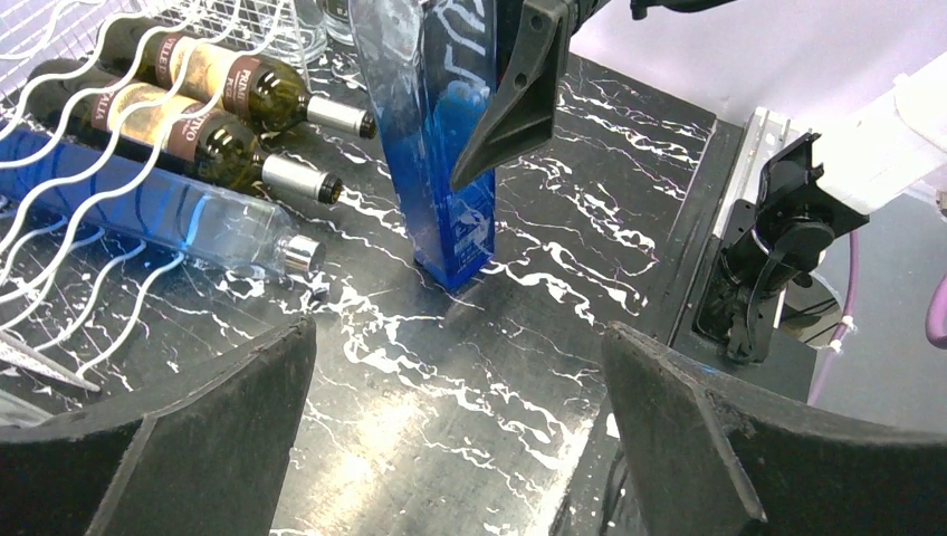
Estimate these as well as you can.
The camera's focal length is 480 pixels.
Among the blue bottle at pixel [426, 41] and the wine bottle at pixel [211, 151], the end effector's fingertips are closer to the blue bottle.
